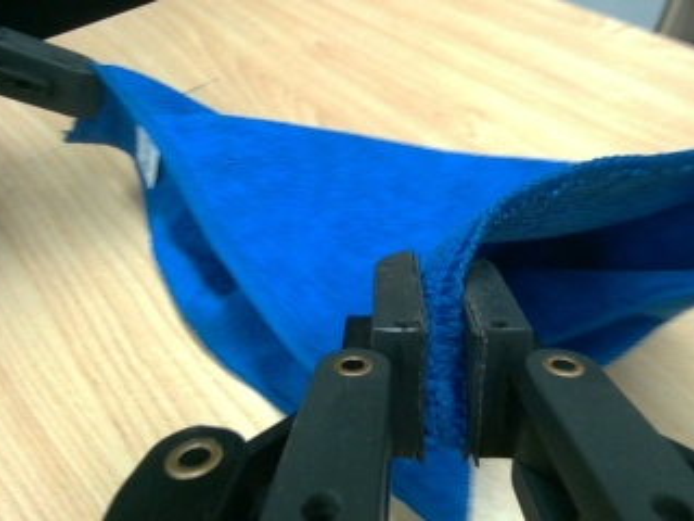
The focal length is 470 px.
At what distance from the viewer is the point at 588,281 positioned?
0.16 m

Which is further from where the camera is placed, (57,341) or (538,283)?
(57,341)

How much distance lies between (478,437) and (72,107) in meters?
0.23

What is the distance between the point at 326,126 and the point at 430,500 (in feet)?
0.71

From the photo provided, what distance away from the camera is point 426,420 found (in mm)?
82

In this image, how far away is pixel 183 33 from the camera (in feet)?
1.25

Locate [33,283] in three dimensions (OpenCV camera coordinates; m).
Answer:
(-0.146, 0.011, 0.235)

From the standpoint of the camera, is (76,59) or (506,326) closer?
(506,326)

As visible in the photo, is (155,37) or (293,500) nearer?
(293,500)

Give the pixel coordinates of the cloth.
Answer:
(291, 218)

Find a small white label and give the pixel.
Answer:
(148,153)

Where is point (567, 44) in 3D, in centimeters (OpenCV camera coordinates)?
(16.0, -15.7, 32.6)

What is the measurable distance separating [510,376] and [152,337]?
0.17 meters

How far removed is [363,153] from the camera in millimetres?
250

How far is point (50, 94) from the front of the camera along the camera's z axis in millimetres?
218

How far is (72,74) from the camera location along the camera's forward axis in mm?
214

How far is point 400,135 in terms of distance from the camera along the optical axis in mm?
278

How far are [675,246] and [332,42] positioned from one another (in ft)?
0.96

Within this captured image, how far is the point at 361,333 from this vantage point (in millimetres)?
86
